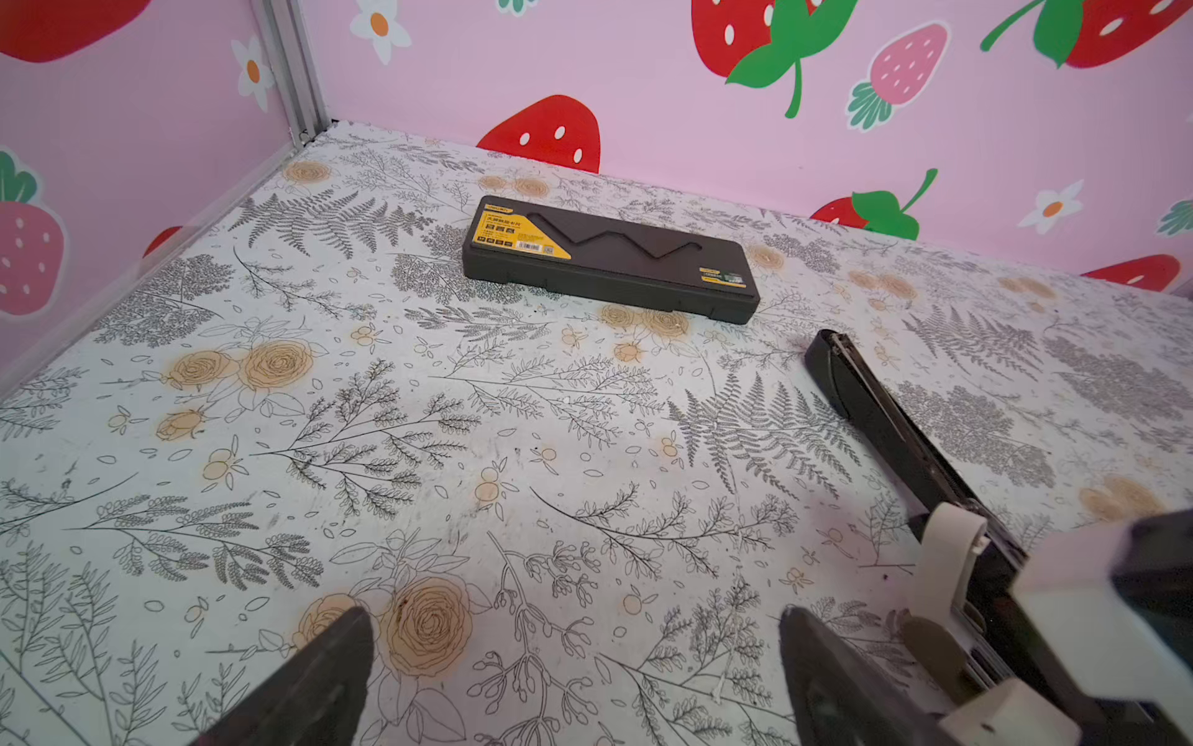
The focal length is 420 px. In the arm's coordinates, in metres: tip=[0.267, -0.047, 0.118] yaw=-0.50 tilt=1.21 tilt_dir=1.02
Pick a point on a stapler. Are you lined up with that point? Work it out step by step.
Stapler: at (885, 425)
Where the gripper would land if lowered straight down: (535, 709)
Error right in the image: about 0.222 m
Error up in the image: about 0.144 m
Image right, in the arm's axes = (cos(yaw), sin(yaw)) = (cos(-0.50), sin(-0.50)) = (0.878, -0.479)
Image up, in the arm's axes = (-sin(yaw), cos(yaw)) = (0.479, 0.878)
Move = error right * image right + error up * image up = 0.222 * (0.878, -0.479) + 0.144 * (0.479, 0.878) = (0.264, 0.020) m
New position = tip + move = (0.267, -0.047) + (0.264, 0.020) = (0.531, -0.027) m
Length of the move = sqrt(0.264^2 + 0.020^2) = 0.265 m
Lined up (within 0.02 m)? 0.265 >= 0.02, so no
